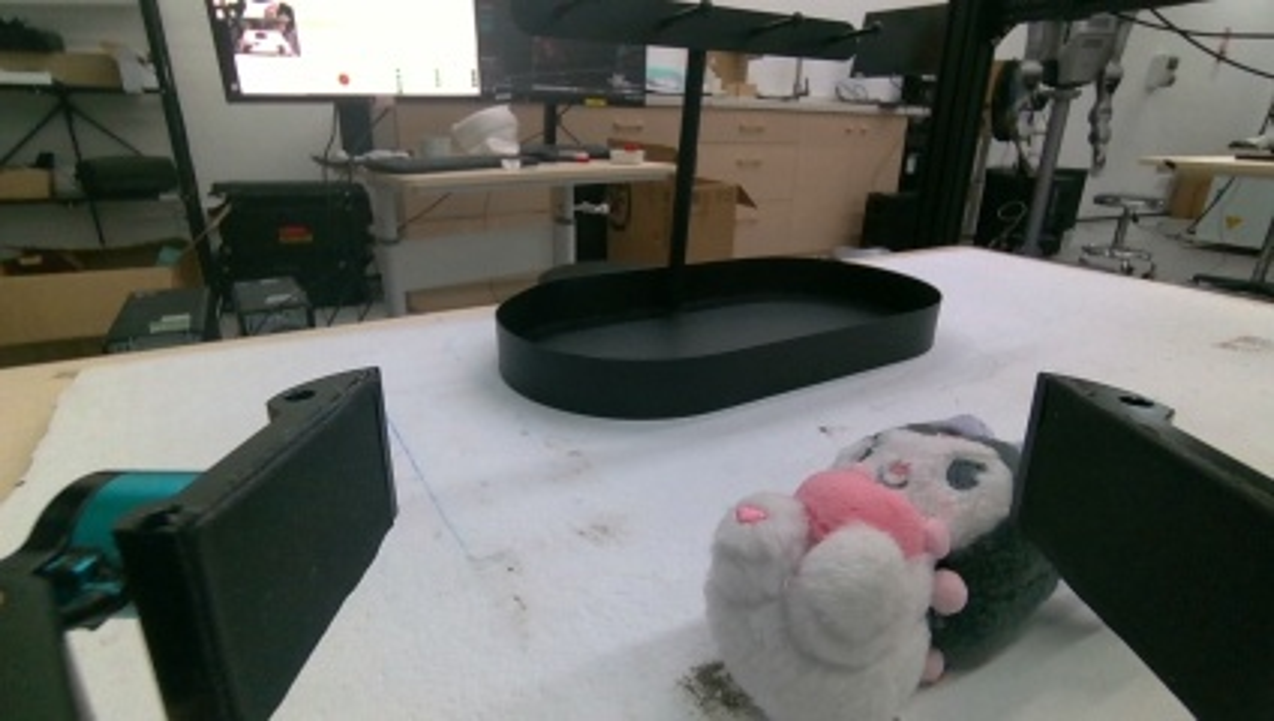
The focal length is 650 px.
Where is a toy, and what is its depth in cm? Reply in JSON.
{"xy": [878, 578], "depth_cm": 12.9}
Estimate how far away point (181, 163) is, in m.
2.137
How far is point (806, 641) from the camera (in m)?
0.133
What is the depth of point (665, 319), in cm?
44.6
